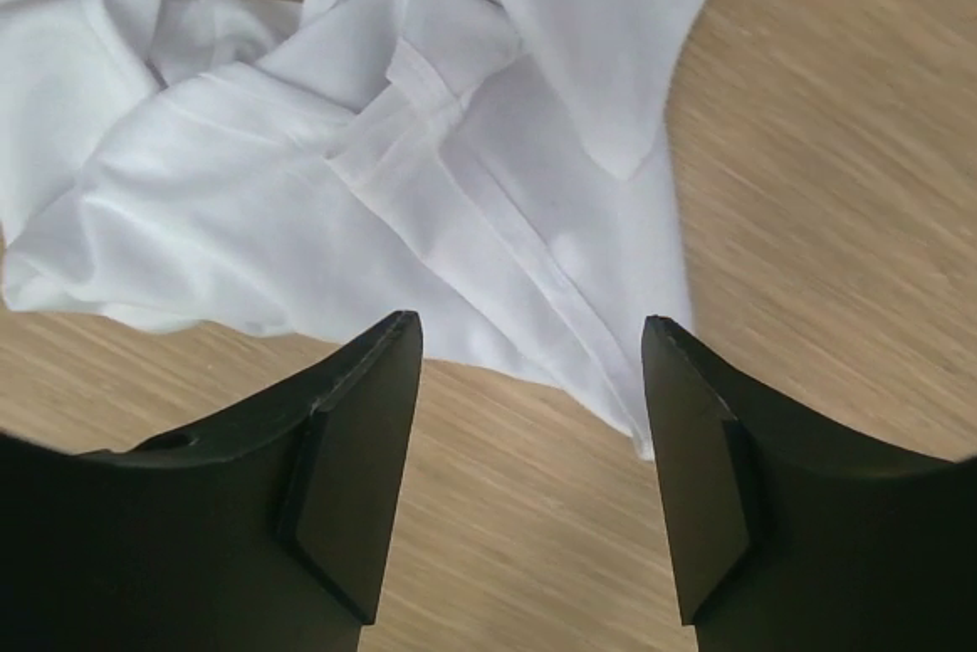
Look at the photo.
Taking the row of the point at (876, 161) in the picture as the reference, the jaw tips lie below it.
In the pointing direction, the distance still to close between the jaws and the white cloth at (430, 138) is 3.7 in.
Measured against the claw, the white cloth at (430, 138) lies left.
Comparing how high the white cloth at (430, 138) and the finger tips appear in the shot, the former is higher.
